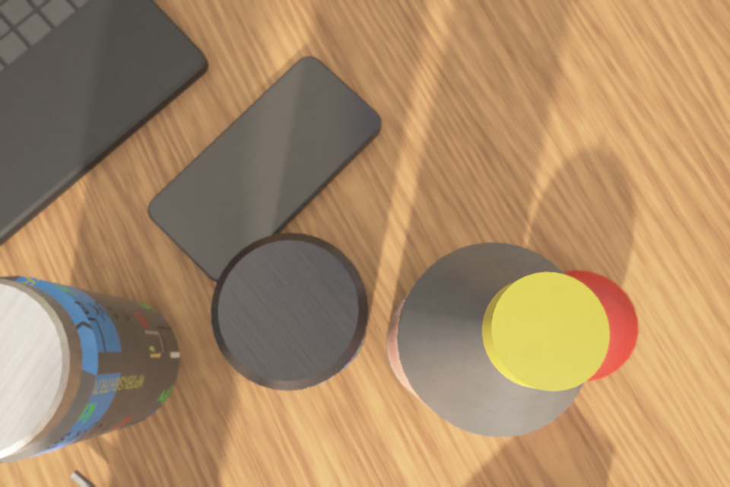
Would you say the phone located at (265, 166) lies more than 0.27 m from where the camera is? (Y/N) Y
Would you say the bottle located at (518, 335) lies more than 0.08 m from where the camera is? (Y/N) Y
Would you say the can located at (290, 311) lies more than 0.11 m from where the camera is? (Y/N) Y
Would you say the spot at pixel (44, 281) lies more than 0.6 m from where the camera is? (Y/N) N
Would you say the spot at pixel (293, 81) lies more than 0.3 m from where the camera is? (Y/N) Y
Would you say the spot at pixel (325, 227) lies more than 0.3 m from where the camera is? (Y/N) Y
